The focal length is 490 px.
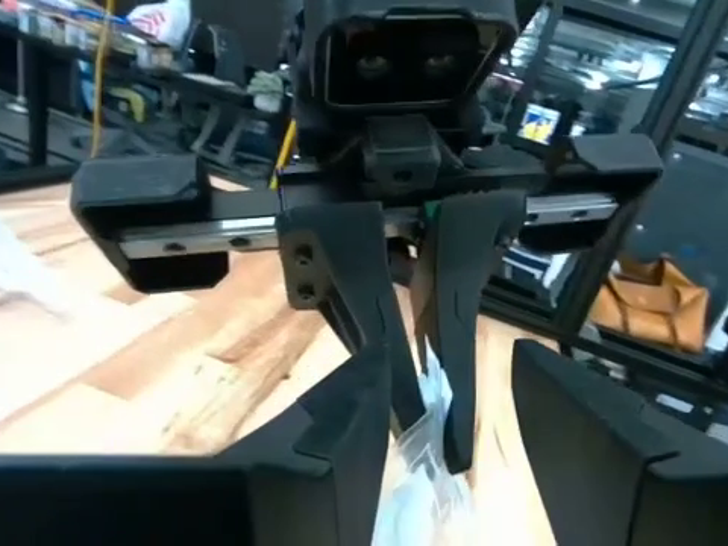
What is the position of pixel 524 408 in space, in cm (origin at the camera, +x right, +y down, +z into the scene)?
(3.2, 2.7, 9.4)

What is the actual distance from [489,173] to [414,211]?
28 millimetres

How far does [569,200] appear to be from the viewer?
0.173m

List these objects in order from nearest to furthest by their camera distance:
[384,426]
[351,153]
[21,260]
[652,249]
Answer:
1. [384,426]
2. [351,153]
3. [21,260]
4. [652,249]

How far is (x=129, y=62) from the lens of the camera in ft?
7.497

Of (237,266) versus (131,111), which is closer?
(237,266)

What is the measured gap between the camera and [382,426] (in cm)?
8.8

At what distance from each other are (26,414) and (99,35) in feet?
7.383

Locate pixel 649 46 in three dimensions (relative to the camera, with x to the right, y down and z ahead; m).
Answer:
(1.898, -1.507, 3.120)

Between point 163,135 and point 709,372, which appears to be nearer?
point 709,372

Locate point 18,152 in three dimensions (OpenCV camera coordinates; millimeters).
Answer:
(-2033, -713, 3030)

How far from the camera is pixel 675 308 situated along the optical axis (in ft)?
4.507

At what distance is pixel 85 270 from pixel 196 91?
6.724 ft

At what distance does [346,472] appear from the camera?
6.4cm

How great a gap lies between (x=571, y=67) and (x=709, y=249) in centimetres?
224.9

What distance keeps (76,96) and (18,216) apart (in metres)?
3.176

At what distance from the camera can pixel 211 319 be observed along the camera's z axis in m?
0.499

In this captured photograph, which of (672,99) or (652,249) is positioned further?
(652,249)

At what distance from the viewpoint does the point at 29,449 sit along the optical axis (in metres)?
0.315

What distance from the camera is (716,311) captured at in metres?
1.482

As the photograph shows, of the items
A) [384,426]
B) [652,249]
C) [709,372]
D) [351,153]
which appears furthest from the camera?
[652,249]

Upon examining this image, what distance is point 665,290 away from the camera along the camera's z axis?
4.610 ft

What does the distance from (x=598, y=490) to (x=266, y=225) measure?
12.3 centimetres
